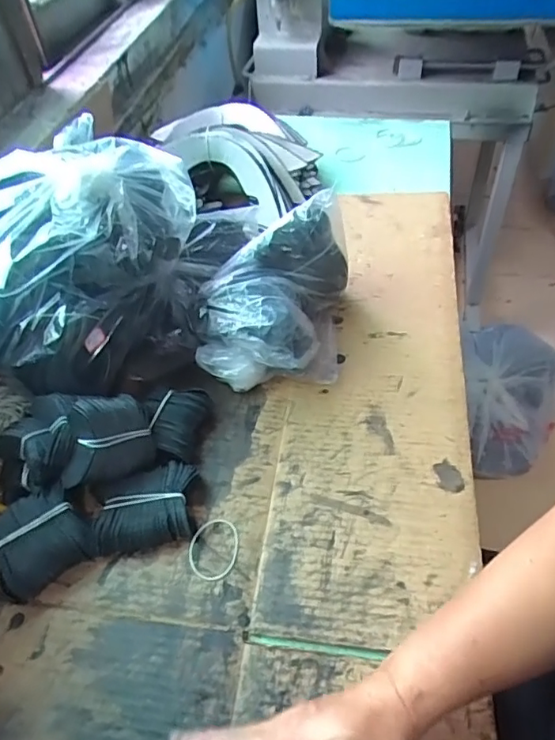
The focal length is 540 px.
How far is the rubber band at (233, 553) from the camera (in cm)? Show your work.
Edges: (214, 518), (214, 582)
Physical span: about 6.0 cm
Span in the image = 582 - 518 = 64 px
Depth = focal length * physical span / span in the image = 540 * 6.0 / 64 = 50.6 cm
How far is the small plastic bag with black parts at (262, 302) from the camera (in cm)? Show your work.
Edges: (328, 187), (328, 383)
Physical span: about 22.9 cm
Span in the image = 383 - 187 = 196 px
Depth = focal length * physical span / span in the image = 540 * 22.9 / 196 = 63.1 cm
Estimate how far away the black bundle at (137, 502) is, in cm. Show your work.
Edges: (91, 520), (194, 520)
Physical span: about 9.9 cm
Span in the image = 194 - 91 = 103 px
Depth = focal length * physical span / span in the image = 540 * 9.9 / 103 = 51.9 cm
